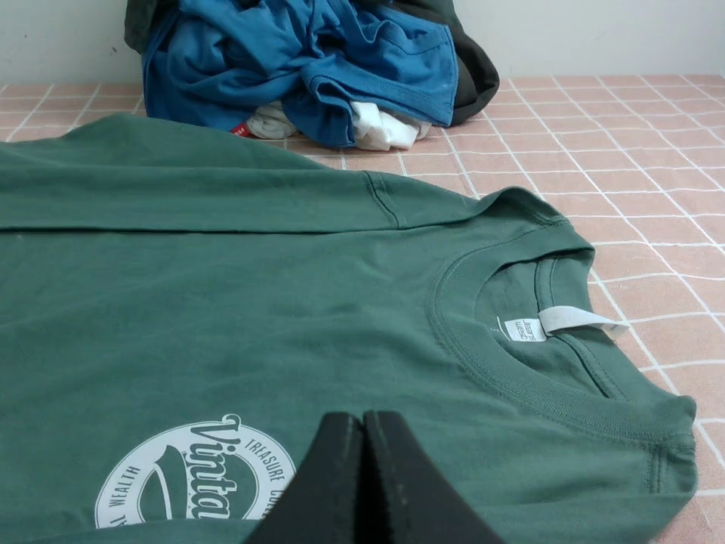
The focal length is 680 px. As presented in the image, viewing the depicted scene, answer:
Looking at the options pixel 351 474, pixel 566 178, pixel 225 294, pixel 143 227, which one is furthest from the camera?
pixel 566 178

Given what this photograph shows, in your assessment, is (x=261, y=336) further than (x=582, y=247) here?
No

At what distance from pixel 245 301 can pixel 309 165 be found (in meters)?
0.162

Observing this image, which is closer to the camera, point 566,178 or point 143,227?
point 143,227

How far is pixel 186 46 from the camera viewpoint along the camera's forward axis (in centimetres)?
55.6

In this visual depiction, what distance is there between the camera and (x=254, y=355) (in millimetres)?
359

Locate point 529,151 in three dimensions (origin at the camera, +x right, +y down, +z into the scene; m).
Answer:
(0.141, -0.102, 0.590)

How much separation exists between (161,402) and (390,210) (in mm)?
229

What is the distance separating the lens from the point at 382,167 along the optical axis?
22.12 inches

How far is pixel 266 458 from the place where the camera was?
30.2cm

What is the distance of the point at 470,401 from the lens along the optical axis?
0.337 metres

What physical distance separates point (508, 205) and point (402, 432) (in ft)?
1.350

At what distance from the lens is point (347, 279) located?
1.391ft

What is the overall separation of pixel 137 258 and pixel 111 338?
0.271 ft

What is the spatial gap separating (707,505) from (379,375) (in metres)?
0.154

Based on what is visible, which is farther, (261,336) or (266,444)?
(261,336)

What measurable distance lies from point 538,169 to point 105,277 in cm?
34.4

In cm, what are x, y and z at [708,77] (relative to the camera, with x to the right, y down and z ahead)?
(37.7, -21.2, 76.8)

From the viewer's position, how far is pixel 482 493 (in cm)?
29.1

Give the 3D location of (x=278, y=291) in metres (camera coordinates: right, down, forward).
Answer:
(-0.051, 0.012, 0.410)

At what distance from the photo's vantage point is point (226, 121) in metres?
0.585

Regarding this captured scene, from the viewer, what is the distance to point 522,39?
747mm

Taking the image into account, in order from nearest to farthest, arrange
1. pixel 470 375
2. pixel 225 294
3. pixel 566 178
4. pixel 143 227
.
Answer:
pixel 470 375, pixel 225 294, pixel 143 227, pixel 566 178
